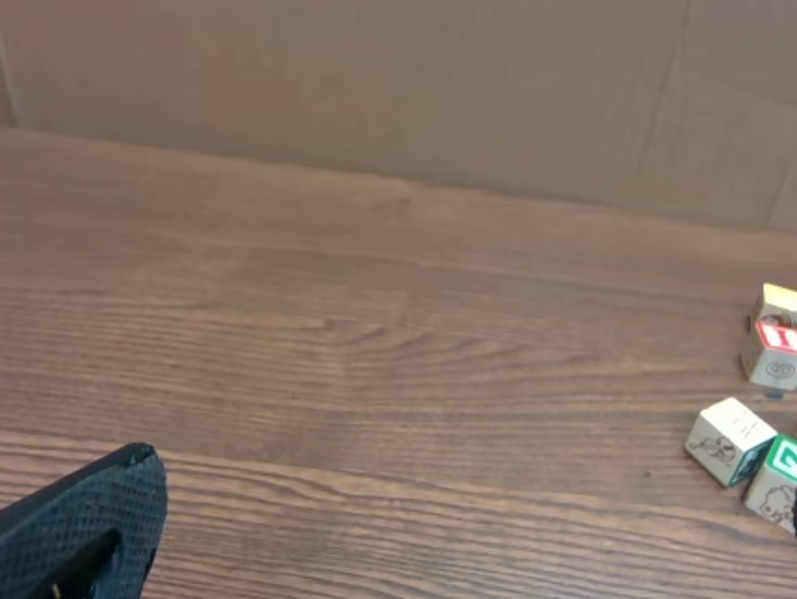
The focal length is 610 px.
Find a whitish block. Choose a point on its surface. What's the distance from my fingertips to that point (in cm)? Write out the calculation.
Where the fingertips would meet: at (465, 480), depth ≈ 9.5 cm
Whitish block: at (727, 441), depth ≈ 31.0 cm
Forward = object depth - fingertip depth = 31.0 - 9.5 = 21.5 cm
Right of the fingertips ≈ 13.3 cm
Down from the fingertips ≈ 5.7 cm
Straight-line distance = sqrt(forward^2 + right^2 + down^2) = sqrt(21.5^2 + 13.3^2 + 5.7^2) = 25.9 cm
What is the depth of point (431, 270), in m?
0.47
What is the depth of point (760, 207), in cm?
61.7
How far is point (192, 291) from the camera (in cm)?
40.4
